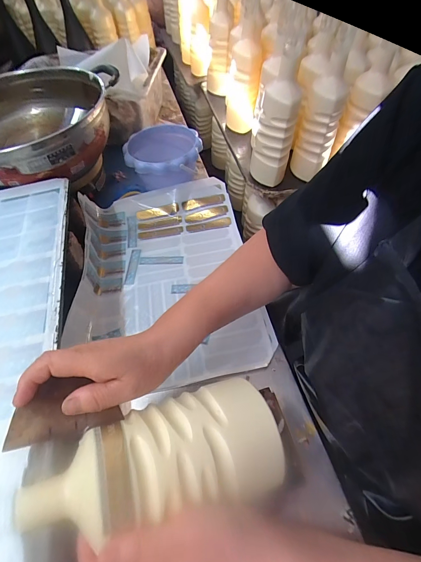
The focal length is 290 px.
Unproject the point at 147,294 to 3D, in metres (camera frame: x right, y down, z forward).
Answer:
(-0.113, 0.024, 0.514)

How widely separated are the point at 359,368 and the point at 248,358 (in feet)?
0.63

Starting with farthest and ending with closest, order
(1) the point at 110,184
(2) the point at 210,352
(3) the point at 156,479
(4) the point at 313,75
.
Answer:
(1) the point at 110,184, (4) the point at 313,75, (2) the point at 210,352, (3) the point at 156,479

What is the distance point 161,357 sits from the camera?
0.28m

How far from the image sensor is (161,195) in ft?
2.00

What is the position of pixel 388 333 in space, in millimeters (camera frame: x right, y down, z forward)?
(147, 44, 237)

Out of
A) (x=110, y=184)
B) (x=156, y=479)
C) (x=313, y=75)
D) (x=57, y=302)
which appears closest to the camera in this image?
(x=156, y=479)

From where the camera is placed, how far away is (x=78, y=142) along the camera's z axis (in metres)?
0.49

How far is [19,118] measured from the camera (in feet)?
2.03

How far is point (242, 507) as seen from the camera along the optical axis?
0.750 feet

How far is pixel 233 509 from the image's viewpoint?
0.23 m

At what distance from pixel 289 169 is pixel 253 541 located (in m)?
0.65

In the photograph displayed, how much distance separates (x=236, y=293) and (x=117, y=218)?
1.257 ft

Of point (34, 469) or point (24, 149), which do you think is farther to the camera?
point (24, 149)

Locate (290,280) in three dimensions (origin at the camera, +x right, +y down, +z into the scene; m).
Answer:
(0.107, -0.001, 0.385)

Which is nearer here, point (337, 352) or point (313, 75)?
point (337, 352)

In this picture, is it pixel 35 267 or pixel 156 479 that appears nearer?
pixel 156 479

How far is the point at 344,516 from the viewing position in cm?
32.5

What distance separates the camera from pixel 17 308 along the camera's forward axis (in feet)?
1.18

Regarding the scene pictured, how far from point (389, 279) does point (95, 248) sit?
0.48m

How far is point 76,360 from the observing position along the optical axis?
253 millimetres

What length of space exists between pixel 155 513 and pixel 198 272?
36.8 centimetres

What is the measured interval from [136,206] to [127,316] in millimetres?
246
